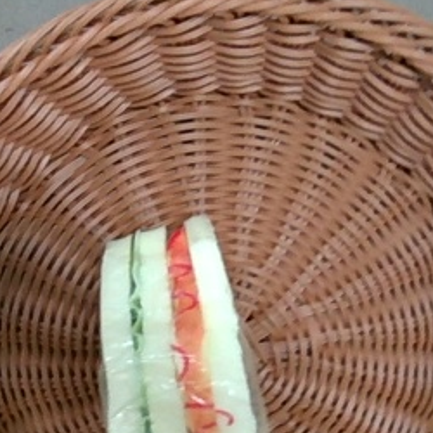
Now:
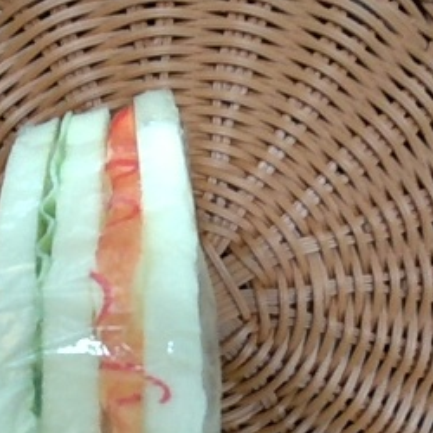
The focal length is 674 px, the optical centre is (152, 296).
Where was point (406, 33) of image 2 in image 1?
[365, 163]
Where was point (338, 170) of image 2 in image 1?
[323, 259]
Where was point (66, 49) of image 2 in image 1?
[134, 185]
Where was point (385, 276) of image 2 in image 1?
[359, 328]
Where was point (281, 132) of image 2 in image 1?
[283, 236]
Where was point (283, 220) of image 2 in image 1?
[287, 295]
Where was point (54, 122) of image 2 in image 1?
[129, 237]
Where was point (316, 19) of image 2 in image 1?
[303, 158]
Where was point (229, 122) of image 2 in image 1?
[247, 230]
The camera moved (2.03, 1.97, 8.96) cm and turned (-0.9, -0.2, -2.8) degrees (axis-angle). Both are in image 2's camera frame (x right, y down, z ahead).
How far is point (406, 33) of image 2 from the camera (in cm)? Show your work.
Same point in image 1: (365, 163)
Lens distortion: small
Corrected for the turn = (365, 163) rotated by (0.9, 0.2, 2.8) degrees = (375, 162)
Shift in y = 162 - 33 = 129 px
Pixels from centre = 162 - 296 = -134 px
Depth = (focal length * move down - pixels from centre * move ahead) / shift = (674 * 1.97 - (-134) * 8.96) / 129 = (1327.78 - (-1200.64)) / 129 = 2528.42 / 129 = 19.6 cm
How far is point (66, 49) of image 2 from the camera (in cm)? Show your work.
Same point in image 1: (134, 185)
Lens distortion: small
Corrected for the turn = (134, 185) rotated by (0.9, 0.2, 2.8) degrees = (142, 173)
Shift in y = 173 - 49 = 124 px
Pixels from centre = 173 - 296 = -123 px
Depth = (focal length * move down - pixels from centre * move ahead) / shift = (674 * 1.97 - (-123) * 8.96) / 124 = (1327.78 - (-1102.08)) / 124 = 2429.86 / 124 = 19.6 cm
